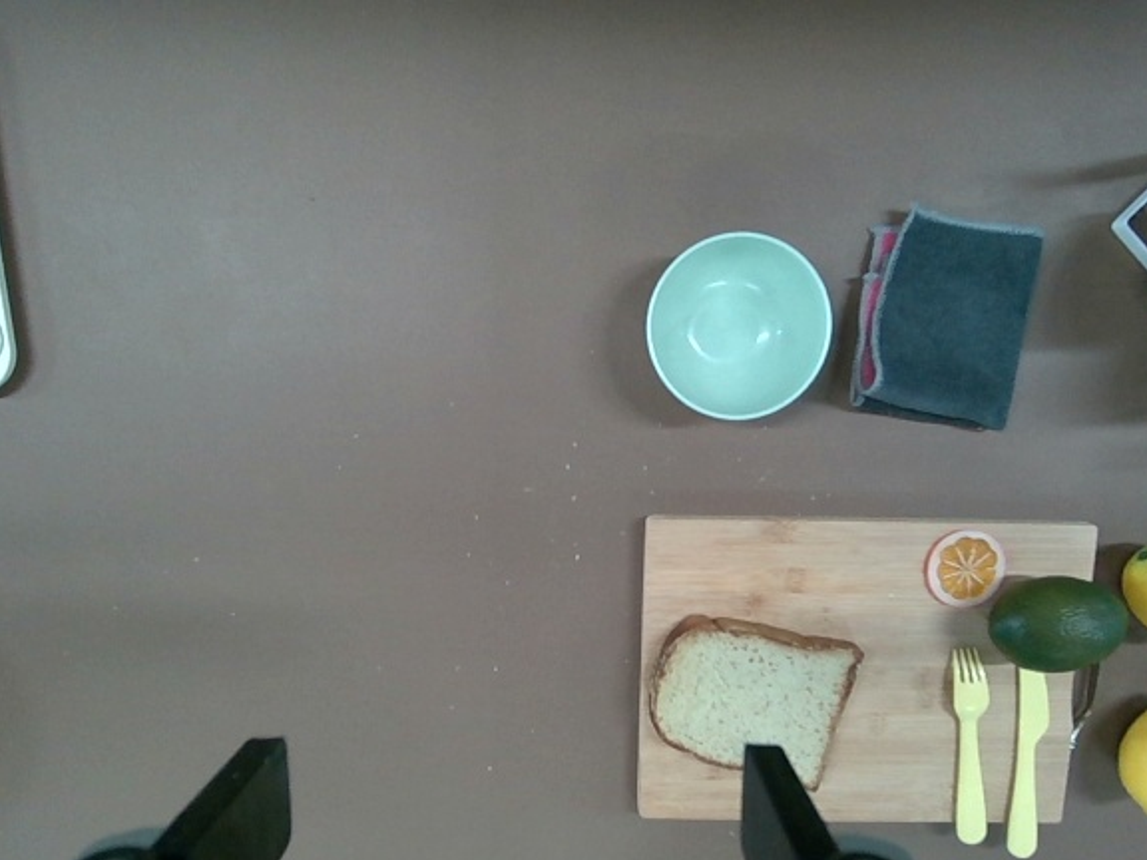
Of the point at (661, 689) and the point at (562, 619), the point at (661, 689) is higher.
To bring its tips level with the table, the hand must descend 16 in.
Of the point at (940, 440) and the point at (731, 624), the point at (940, 440) is lower.
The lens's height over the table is 22 in.
